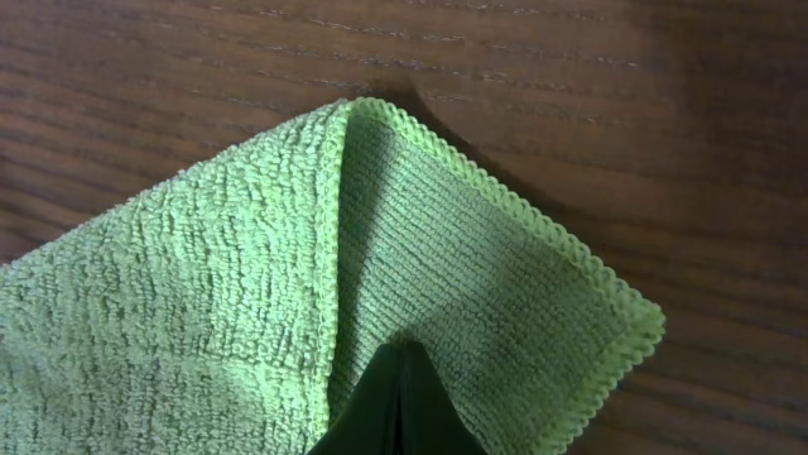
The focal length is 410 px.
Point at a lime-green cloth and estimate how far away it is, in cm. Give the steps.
Pixel: (190, 343)
Edge pixels: (332, 105), (332, 415)
Span in the image = 415 − 105 = 310 px
True span ≈ 7.6 cm
Depth = focal length × true span ÷ span in the image = 410 × 7.6 ÷ 310 = 10.1 cm
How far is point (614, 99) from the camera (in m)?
0.093
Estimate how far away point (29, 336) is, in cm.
11.3
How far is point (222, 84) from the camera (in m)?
0.109
